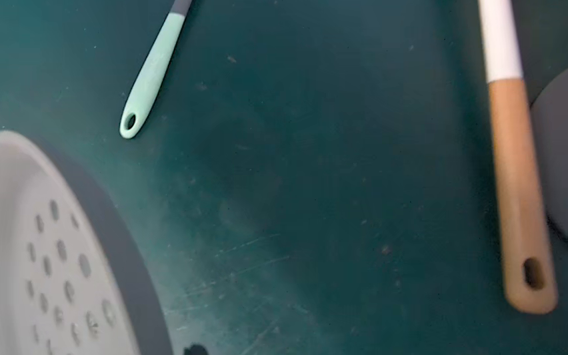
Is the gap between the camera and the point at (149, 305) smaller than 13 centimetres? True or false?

True

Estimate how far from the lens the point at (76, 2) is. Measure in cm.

37.6 centimetres from the camera.

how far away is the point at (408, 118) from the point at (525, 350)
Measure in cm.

About 13.9 centimetres, straight-line.

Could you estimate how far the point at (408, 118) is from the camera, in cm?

Estimated at 34.7 centimetres.

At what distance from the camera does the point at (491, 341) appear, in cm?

Somewhere near 31.5 centimetres.

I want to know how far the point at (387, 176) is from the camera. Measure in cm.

Maybe 33.8 centimetres.

